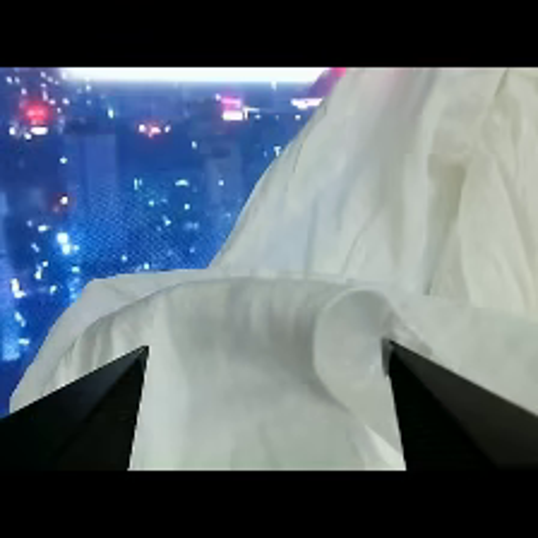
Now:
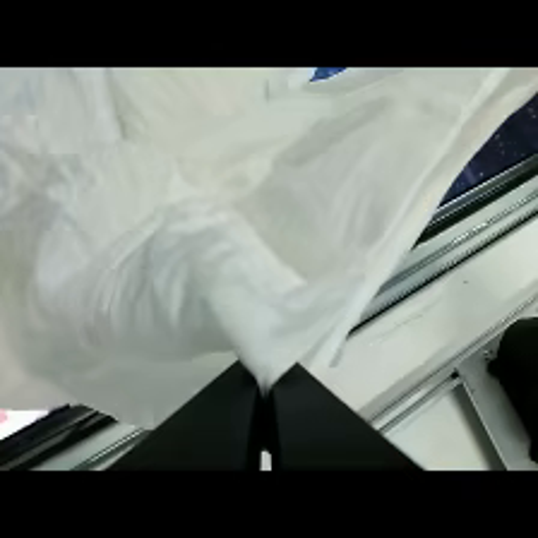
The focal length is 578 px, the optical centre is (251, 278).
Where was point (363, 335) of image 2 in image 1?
out of view
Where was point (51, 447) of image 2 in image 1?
out of view
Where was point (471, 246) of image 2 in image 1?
out of view
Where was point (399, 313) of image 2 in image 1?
out of view
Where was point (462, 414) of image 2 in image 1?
out of view
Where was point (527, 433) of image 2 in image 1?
out of view
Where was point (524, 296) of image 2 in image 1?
out of view
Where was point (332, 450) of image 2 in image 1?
on the gripper
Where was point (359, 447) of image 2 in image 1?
on the gripper
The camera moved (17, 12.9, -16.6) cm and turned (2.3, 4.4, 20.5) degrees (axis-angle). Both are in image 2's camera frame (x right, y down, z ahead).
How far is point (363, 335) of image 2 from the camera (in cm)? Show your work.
In image 1: out of view, so can't triangulate
Depth by eye: about 54.9 cm
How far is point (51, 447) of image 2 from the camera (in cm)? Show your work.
In image 1: out of view, so can't triangulate
Depth by eye: about 42.9 cm
